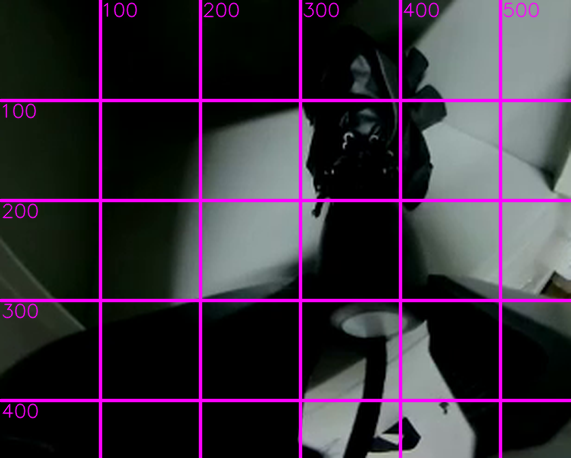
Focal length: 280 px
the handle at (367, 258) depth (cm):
9.4
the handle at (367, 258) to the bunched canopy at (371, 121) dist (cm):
5.8
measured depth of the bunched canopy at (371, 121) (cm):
10.8
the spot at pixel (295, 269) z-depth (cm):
14.4
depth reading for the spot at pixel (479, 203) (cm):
14.4
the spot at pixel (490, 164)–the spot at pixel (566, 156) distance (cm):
5.7
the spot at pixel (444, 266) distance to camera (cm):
12.3
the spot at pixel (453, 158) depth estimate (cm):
18.0
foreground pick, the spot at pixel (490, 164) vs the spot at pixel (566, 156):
spot at pixel (566, 156)
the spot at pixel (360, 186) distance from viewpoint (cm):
11.1
